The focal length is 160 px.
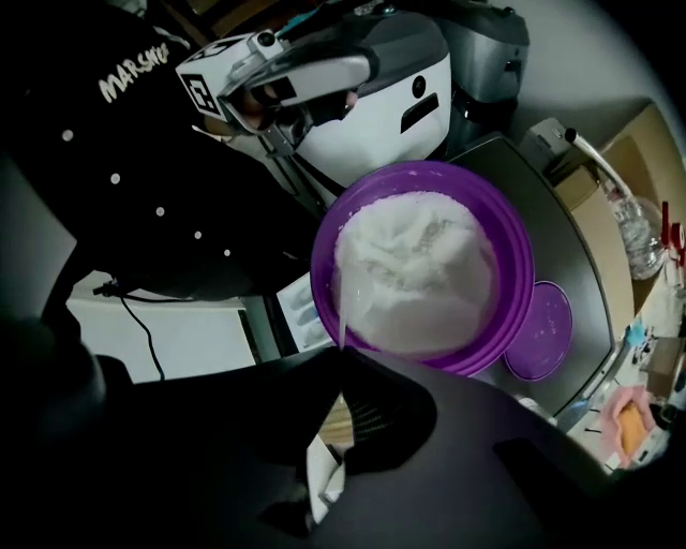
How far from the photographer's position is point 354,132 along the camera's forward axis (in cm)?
29.0

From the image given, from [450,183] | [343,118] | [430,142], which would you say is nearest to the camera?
[450,183]

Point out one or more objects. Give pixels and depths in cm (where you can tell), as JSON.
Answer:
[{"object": "purple lid", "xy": [547, 349]}, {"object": "clear plastic spoon", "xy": [351, 300]}, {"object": "purple bowl", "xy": [429, 268]}, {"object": "white detergent drawer", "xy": [288, 312], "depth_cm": 39.5}]

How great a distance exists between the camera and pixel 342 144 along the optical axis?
324 millimetres

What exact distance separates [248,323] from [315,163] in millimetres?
686

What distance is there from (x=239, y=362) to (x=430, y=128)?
1041 mm

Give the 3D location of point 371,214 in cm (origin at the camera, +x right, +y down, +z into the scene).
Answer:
(2.5, -5.1, 14.7)

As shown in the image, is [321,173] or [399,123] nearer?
[399,123]

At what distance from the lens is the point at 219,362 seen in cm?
46.5

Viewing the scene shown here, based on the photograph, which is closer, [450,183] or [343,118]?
[450,183]

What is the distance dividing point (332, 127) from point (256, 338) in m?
0.774

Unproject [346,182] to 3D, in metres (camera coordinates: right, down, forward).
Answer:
(0.005, -0.257, 0.446)

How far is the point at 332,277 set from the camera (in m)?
0.148

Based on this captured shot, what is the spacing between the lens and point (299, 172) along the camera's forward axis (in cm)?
55.1

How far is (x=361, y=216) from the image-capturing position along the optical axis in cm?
14.9

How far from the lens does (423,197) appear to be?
0.135 m

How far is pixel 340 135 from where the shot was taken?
30.1 cm

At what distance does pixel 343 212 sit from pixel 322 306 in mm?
83
